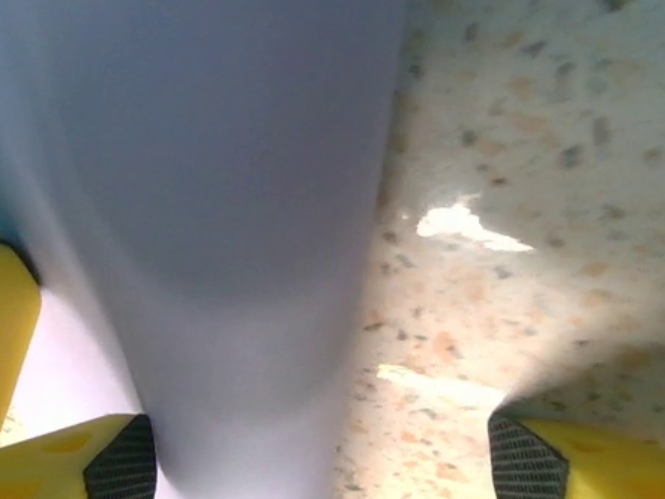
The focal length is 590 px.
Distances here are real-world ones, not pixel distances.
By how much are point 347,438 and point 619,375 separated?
0.163 ft

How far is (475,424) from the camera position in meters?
0.095

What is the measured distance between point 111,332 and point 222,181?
4.8 cm

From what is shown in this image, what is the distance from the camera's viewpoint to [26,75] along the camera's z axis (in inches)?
3.32

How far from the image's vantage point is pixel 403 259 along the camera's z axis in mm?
81

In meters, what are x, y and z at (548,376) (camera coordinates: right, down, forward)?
(0.030, 0.018, 0.084)

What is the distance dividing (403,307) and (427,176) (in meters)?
0.022

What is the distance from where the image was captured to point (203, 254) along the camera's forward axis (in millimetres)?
91

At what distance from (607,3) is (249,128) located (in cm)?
4.2

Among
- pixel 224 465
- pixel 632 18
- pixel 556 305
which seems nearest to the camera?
pixel 632 18

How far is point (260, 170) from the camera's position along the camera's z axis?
0.257 feet

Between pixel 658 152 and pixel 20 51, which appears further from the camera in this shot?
pixel 20 51

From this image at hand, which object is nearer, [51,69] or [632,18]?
[632,18]

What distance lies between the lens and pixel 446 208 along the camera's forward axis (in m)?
0.074

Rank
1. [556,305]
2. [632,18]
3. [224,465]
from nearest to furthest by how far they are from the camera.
[632,18]
[556,305]
[224,465]

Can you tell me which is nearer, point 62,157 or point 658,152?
point 658,152

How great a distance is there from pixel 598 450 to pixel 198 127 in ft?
0.219

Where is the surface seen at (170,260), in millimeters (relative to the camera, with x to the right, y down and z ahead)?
(-26, 2, 95)

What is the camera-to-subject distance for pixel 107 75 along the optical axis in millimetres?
79

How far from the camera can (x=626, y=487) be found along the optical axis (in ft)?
0.223

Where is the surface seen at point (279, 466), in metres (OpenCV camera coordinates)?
(-0.010, 0.043, 0.117)

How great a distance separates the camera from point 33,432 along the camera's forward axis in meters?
0.157
